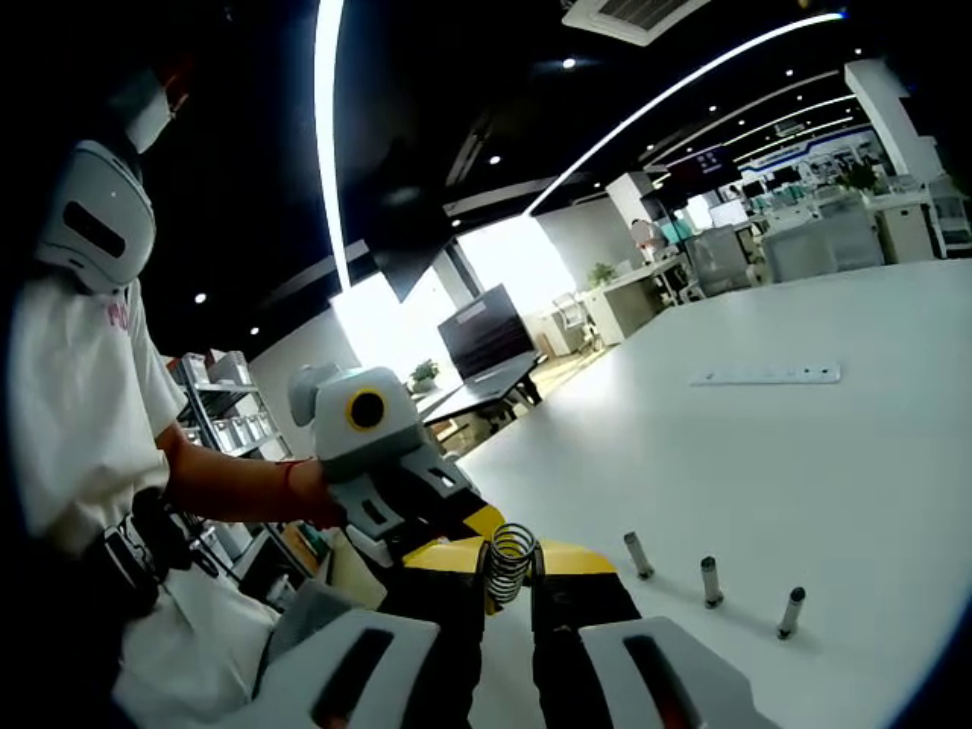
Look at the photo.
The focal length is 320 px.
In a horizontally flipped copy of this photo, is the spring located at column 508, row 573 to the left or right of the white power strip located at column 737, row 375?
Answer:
right
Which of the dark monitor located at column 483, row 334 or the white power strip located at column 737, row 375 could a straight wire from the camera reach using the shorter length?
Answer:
the white power strip
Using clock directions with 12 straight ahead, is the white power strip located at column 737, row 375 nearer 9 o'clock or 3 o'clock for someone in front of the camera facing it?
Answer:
9 o'clock
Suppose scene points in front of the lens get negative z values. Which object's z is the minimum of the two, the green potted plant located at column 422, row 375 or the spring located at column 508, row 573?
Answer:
the green potted plant
